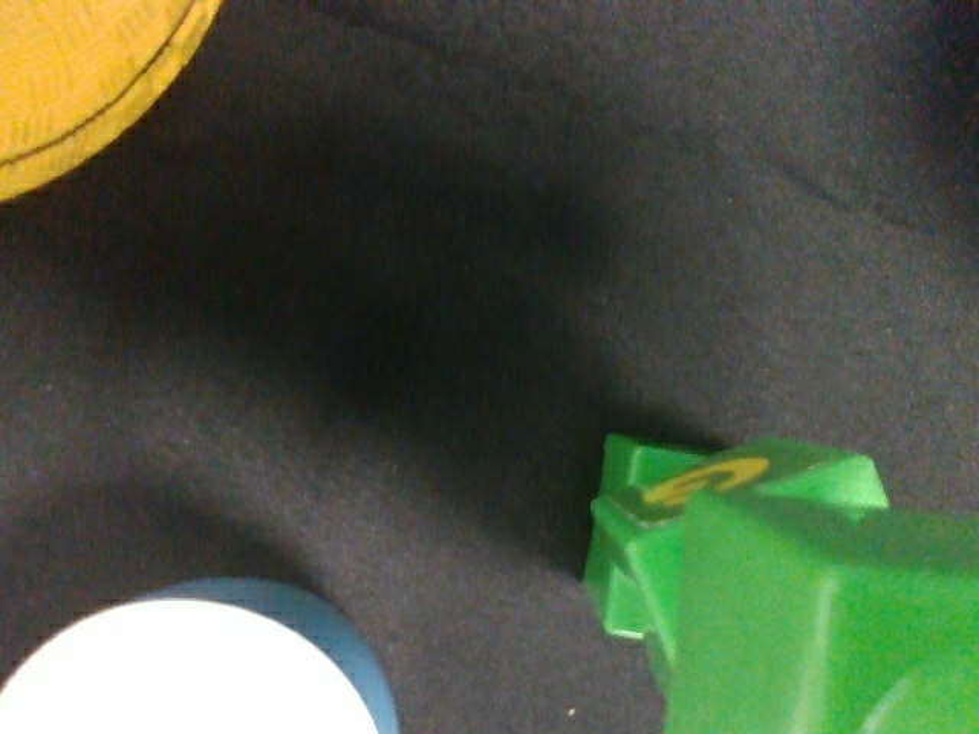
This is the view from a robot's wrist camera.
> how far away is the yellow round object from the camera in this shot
I'd estimate 12.3 cm.
